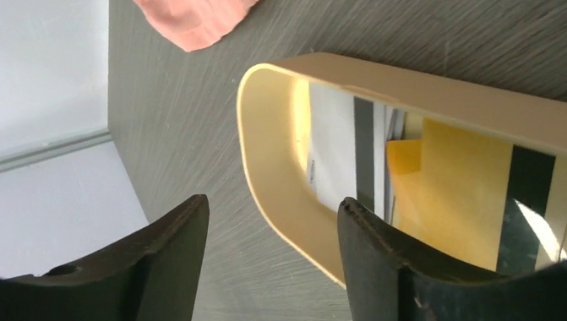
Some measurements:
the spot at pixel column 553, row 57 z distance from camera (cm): 11.5
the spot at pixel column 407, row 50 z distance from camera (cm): 15.6
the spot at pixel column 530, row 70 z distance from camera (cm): 12.1
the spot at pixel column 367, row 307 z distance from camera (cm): 9.9
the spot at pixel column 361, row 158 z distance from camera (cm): 18.9
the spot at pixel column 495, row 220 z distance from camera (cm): 13.9
